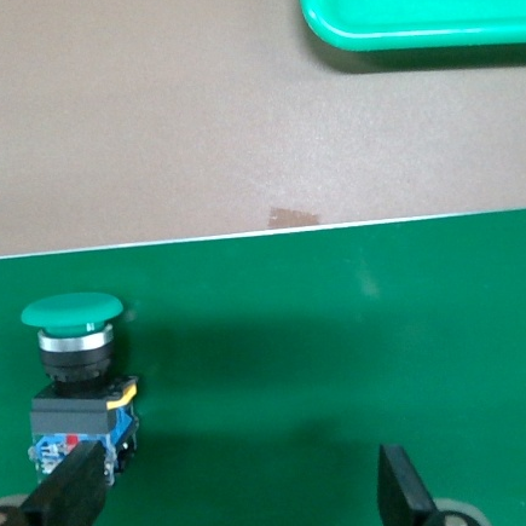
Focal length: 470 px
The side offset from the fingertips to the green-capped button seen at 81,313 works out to 7cm left.
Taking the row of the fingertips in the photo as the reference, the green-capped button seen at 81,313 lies above it.
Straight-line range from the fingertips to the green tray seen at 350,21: 23cm.
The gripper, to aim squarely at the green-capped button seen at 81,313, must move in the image up.
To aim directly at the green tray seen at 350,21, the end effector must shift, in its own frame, up.
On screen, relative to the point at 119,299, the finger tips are lower.
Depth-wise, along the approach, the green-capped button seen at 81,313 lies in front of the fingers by 4cm.
